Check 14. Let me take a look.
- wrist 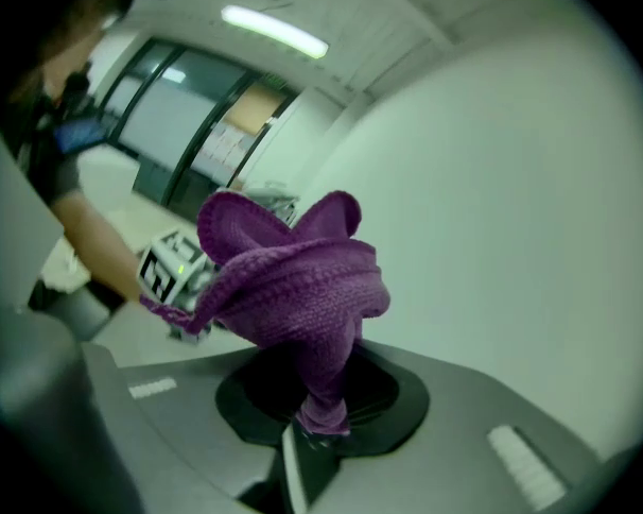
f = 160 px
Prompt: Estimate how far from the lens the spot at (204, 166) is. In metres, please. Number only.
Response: 1.753

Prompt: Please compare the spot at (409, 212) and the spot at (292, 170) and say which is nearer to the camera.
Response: spot at (409, 212)

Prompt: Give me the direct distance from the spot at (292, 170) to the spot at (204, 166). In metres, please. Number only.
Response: 1.262

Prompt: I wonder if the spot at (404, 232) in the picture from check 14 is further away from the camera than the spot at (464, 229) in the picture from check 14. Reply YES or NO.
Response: YES

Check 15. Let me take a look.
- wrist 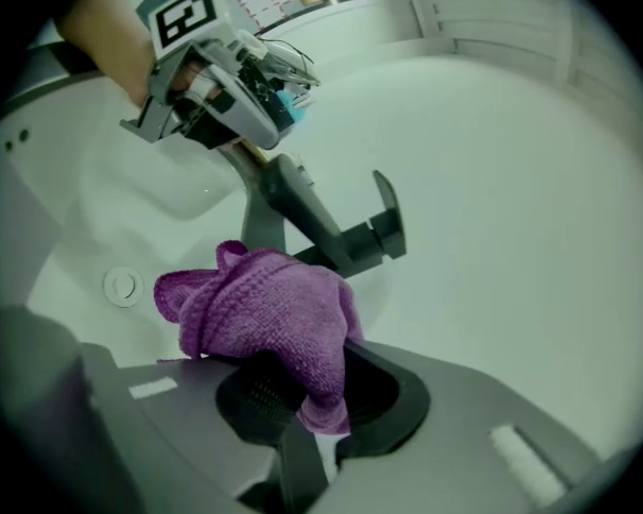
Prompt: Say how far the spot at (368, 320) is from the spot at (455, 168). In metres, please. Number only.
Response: 0.298

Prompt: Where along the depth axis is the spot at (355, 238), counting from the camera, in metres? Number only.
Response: 0.155

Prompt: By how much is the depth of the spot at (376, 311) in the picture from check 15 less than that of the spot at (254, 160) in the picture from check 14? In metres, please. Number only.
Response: 1.529

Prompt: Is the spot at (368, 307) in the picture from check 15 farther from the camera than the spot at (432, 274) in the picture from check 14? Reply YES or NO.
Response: NO

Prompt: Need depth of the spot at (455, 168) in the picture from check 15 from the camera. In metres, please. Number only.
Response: 0.210

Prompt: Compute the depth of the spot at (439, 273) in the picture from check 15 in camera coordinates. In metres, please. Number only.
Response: 0.167

